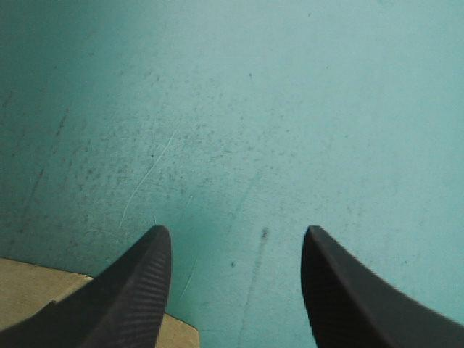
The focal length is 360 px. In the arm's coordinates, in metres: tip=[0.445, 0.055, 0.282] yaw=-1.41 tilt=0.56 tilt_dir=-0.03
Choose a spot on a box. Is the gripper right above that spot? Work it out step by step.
Box: pixel (44, 290)
Where the gripper would land: (204, 234)
Gap right in the image ≈ -0.123 m
Gap up in the image ≈ -0.044 m
Image right, in the arm's axes = (cos(yaw), sin(yaw)) = (cos(-1.41), sin(-1.41)) = (0.160, -0.987)
Image up, in the arm's axes = (-sin(yaw), cos(yaw)) = (0.987, 0.160)
Move = gap right × image right + gap up × image up = -0.123 × (0.160, -0.987) + (-0.044) × (0.987, 0.160) = (-0.063, 0.114) m
Target = tip + move = (0.445, 0.055) + (-0.063, 0.114) = (0.382, 0.169) m
Distance to move = √((-0.063)² + 0.114²) = 0.130 m
Lined up (within 0.02 m)? 0.130 ≥ 0.02, so no
